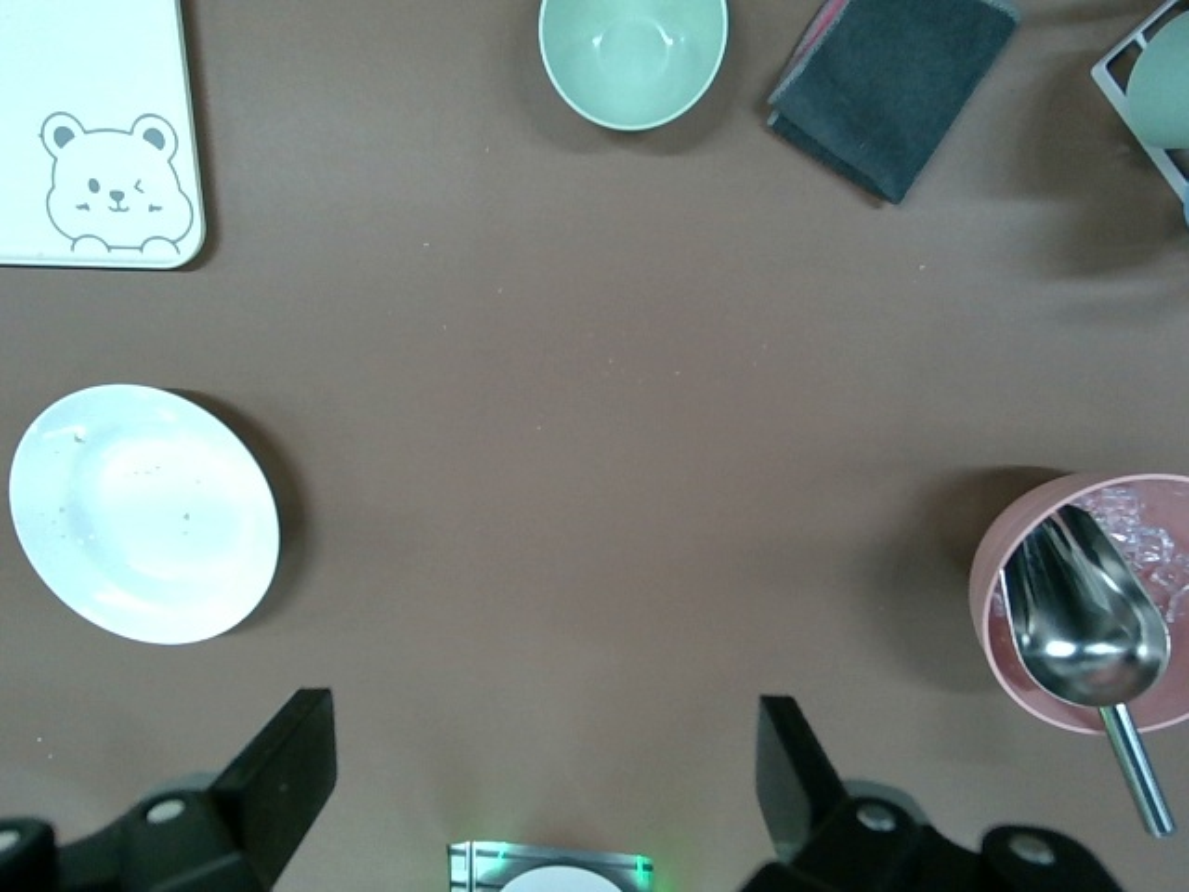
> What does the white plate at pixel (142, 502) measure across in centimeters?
22.5
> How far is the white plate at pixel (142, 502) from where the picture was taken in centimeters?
61.1
